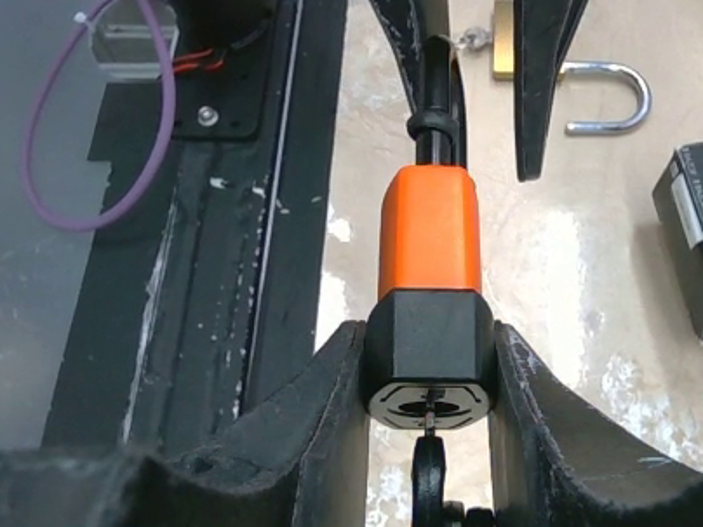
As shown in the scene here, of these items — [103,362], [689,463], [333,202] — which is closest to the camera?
[689,463]

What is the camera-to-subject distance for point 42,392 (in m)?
0.43

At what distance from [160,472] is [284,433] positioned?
0.153 ft

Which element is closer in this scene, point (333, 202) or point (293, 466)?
point (293, 466)

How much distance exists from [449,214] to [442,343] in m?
0.02

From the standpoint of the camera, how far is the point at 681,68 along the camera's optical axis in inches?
18.21

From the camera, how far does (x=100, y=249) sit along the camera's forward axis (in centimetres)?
46.1

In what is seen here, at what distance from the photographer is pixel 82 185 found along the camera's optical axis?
0.48 m

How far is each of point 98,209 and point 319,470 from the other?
0.44 meters

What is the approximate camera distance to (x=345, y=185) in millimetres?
464

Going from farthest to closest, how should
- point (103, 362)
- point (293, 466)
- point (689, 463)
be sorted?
point (103, 362) > point (689, 463) > point (293, 466)

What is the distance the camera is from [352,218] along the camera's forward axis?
0.45 metres

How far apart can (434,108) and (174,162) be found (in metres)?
0.37

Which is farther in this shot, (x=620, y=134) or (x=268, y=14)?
(x=268, y=14)

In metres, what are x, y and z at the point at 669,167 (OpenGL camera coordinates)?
(0.177, 0.053, -0.362)

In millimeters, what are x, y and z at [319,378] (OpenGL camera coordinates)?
(-5, -18, -109)

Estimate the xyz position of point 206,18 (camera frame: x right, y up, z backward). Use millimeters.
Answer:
(-97, 167, -478)

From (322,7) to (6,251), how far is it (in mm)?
281

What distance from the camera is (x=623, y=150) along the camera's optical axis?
1.455 ft

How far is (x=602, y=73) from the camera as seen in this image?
47.0cm

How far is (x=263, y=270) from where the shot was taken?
44.7 cm

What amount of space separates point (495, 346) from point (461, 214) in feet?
0.08
